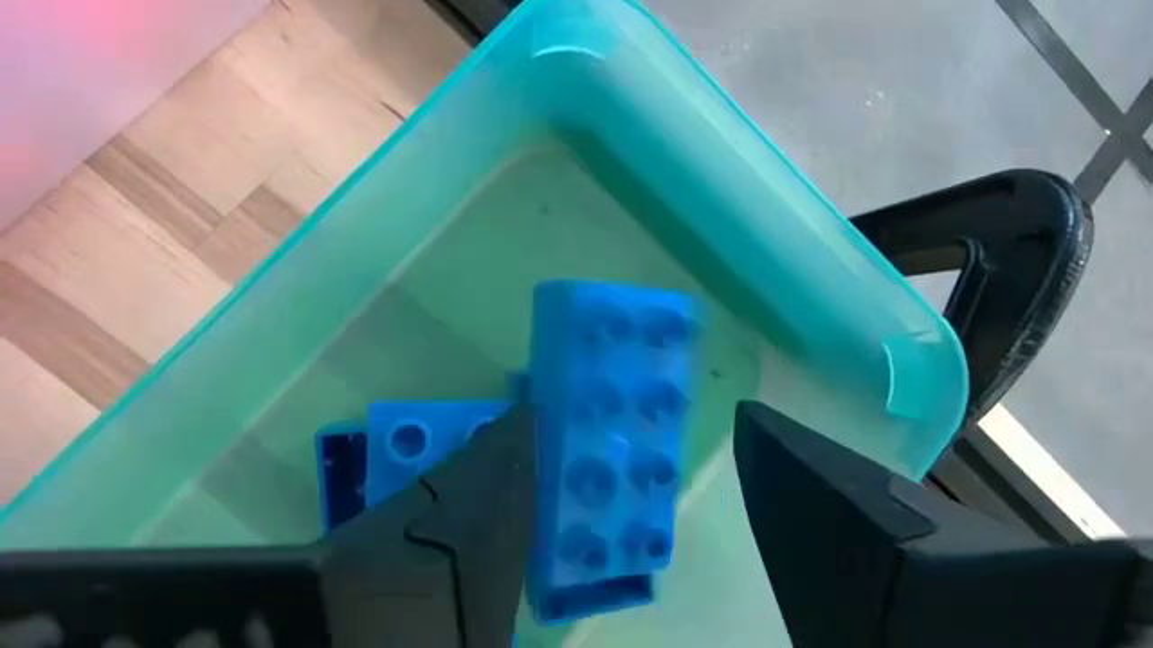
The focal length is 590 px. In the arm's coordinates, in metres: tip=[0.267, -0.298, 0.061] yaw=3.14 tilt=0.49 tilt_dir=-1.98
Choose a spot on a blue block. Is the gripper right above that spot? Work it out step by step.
Blue block: at (613, 449)
Going straight down, the gripper lands at: (630, 420)
Error right in the picture ≈ -0.003 m
Error up in the picture ≈ -0.005 m
Picture right, in the arm's axes = (cos(yaw), sin(yaw)) = (cos(3.14), sin(3.14)) = (-1.000, 0.002)
Picture up, in the arm's axes = (-sin(yaw), cos(yaw)) = (-0.002, -1.000)
Move = error right × picture right + error up × picture up = -0.003 × (-1.000, 0.002) + (-0.005) × (-0.002, -1.000) = (0.003, 0.005) m
New position = tip + move = (0.267, -0.298) + (0.003, 0.005) = (0.270, -0.293) m
Distance to move = √(0.003² + 0.005²) = 0.006 m
Lined up (within 0.02 m)? 0.006 < 0.02, so yes
